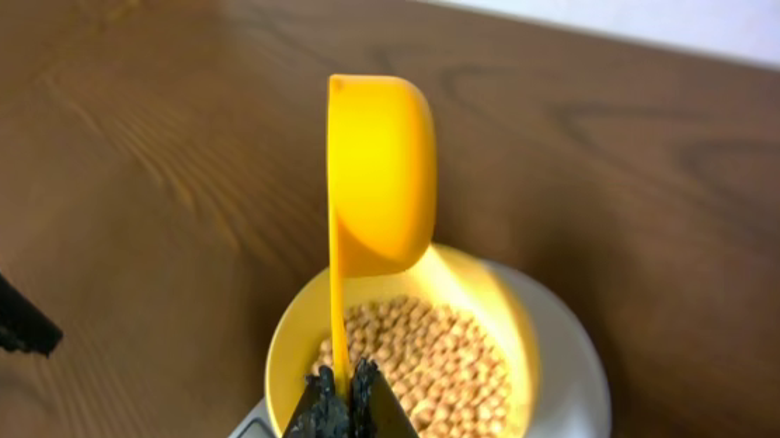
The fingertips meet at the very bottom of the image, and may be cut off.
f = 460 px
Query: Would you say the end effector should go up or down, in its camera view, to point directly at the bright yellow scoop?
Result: up
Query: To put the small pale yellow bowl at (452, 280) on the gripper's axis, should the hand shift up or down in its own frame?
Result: down
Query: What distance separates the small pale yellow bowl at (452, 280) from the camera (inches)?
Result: 8.8
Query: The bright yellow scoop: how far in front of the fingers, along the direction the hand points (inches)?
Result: 1.6
